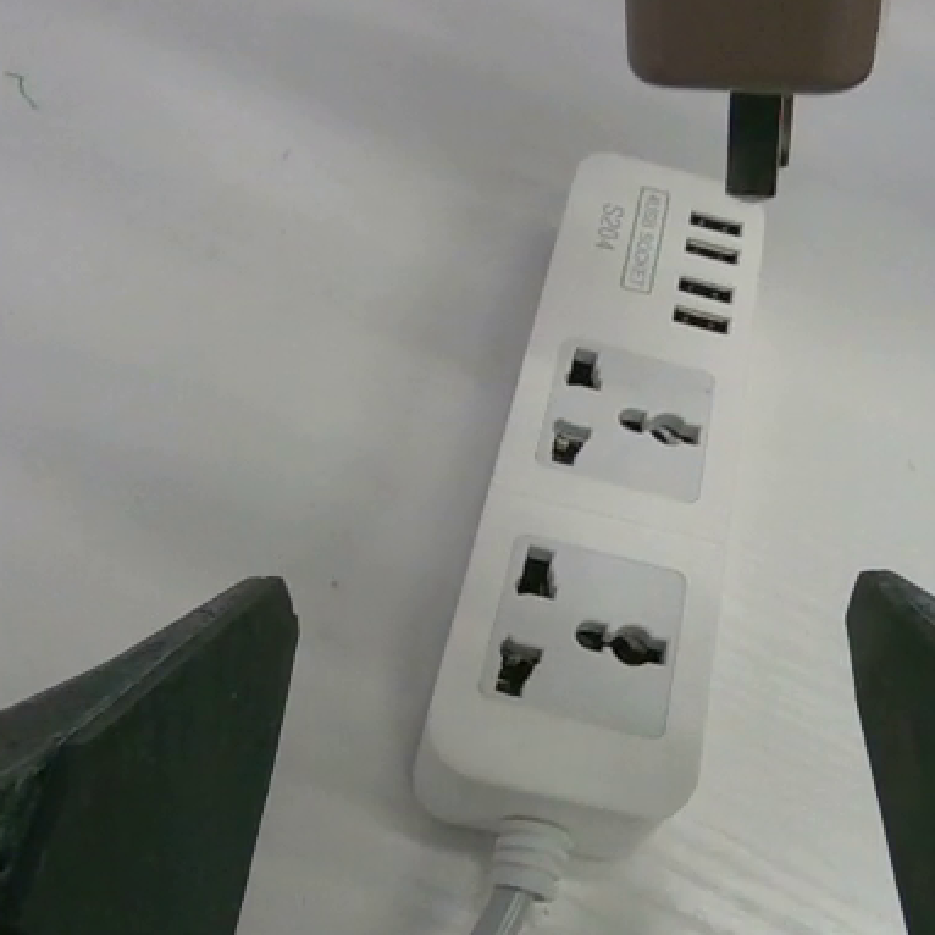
**Determine whether the white power strip is wider than 0.9 in.**
Yes.

**In this picture, how far from the camera is the white power strip?**
7.8 in, roughly.

